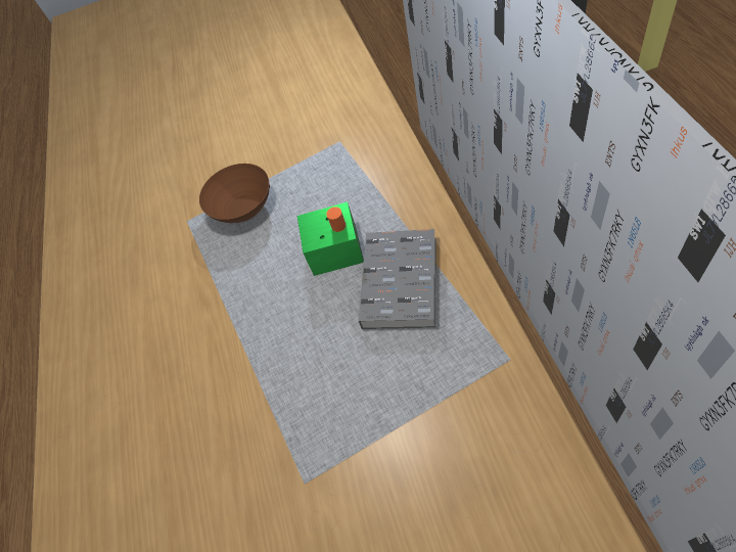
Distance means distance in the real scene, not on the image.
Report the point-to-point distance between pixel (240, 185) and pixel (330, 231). 26.7 centimetres
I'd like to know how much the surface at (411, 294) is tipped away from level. 0°
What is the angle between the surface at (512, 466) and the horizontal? 0°
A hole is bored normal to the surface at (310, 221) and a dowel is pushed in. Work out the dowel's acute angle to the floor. 90°
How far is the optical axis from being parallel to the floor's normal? 34°
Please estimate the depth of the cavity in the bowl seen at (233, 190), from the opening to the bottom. 5.0 centimetres
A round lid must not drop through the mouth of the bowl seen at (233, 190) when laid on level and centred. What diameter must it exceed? 13.2 centimetres
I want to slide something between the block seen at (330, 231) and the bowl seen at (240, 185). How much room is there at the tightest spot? 8.8 centimetres
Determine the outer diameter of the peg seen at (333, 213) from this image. 2.5 centimetres
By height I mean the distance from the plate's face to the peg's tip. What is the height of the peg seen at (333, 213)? 3.3 centimetres
